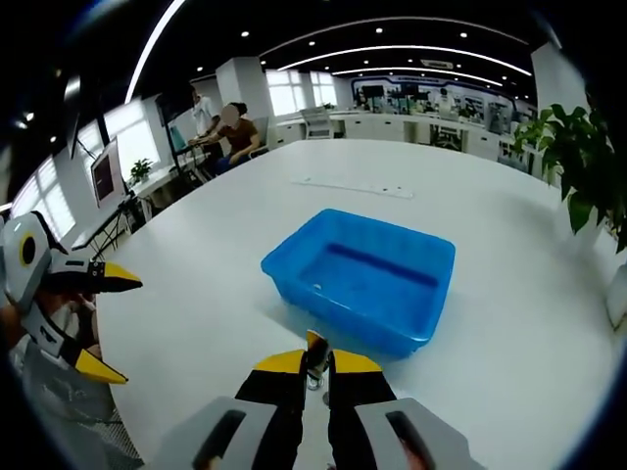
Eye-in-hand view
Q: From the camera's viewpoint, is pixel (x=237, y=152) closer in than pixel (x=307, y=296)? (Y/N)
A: N.
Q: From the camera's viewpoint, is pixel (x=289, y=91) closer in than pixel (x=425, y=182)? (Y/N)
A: N.
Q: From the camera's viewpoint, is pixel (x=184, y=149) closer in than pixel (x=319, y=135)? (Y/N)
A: Y.
